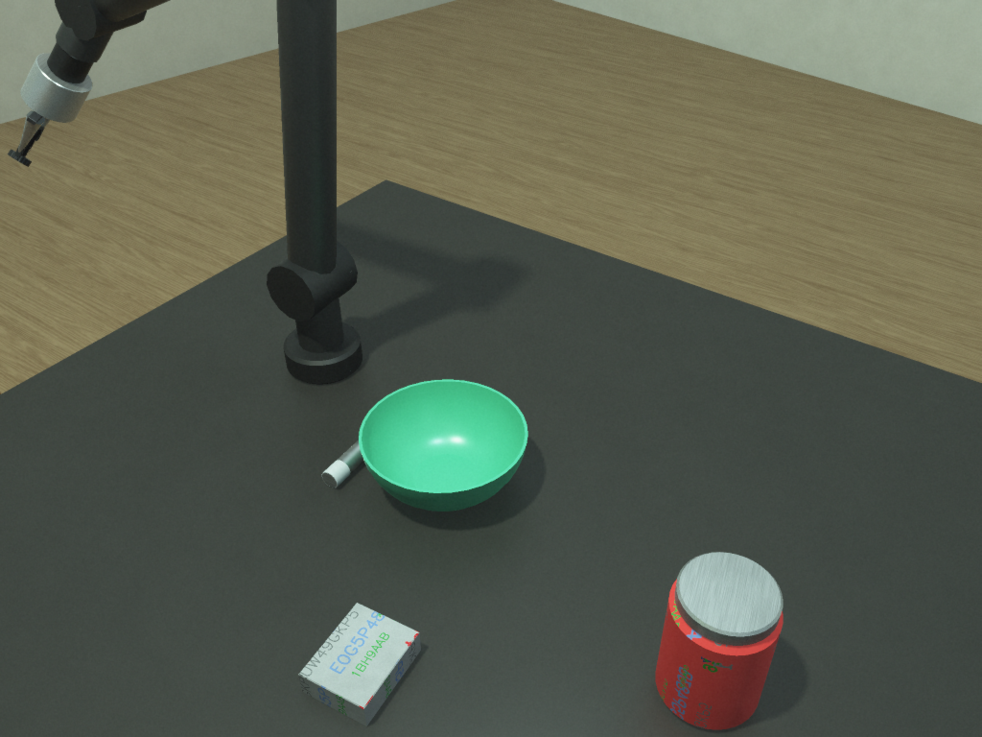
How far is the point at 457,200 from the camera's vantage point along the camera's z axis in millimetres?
3035

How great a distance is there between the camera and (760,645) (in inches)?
26.18

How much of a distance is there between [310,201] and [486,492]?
354 millimetres

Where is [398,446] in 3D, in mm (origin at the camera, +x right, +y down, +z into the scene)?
(-99, 84, 968)

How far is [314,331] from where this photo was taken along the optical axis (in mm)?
1054

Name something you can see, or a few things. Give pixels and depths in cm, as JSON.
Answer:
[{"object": "bowl", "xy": [443, 443], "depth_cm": 98.7}, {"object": "box", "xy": [361, 663], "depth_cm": 74.8}]

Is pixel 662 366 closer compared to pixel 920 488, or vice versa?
pixel 920 488

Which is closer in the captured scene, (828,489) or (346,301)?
(828,489)

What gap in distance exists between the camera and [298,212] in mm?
952

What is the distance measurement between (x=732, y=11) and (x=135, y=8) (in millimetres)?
3621

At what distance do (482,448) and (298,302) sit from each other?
26.5cm

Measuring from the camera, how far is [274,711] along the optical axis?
2.438ft

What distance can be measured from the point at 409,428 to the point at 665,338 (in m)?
0.369

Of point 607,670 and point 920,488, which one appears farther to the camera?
point 920,488

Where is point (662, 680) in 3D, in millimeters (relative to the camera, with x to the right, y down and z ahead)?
(139, 254, 735)

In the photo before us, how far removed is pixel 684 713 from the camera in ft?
2.374

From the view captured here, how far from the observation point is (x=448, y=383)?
3.215 feet

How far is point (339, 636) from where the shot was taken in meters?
0.769
